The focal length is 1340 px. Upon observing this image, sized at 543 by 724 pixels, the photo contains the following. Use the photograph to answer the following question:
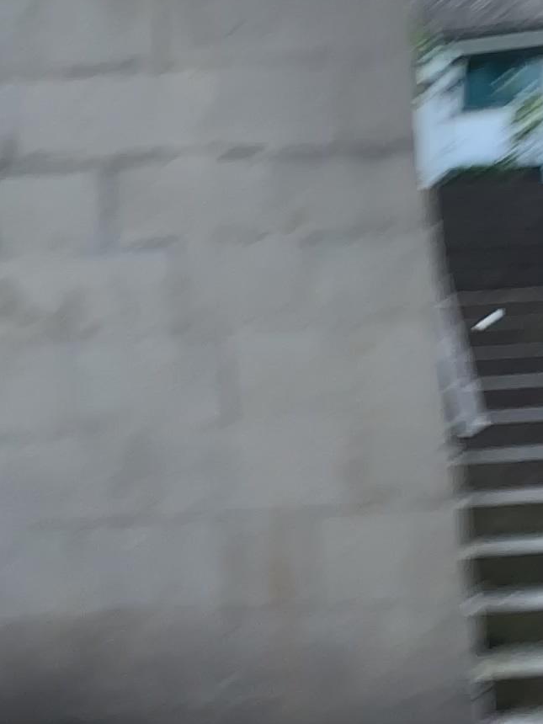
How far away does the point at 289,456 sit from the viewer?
4.20m

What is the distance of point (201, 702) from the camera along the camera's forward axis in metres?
4.20

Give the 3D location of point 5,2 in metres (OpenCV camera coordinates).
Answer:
(-0.85, -1.15, 4.28)

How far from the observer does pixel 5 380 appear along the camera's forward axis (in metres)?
4.26

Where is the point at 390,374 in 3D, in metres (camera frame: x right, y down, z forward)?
(0.37, 0.04, 4.19)

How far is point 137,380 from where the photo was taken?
4.24 meters

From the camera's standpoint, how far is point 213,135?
4.23 meters

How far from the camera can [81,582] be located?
4230 mm

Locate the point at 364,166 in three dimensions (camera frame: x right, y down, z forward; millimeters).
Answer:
(295, -616, 4204)

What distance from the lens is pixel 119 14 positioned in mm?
4259

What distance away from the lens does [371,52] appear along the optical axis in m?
4.21

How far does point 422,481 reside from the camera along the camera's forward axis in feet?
13.7
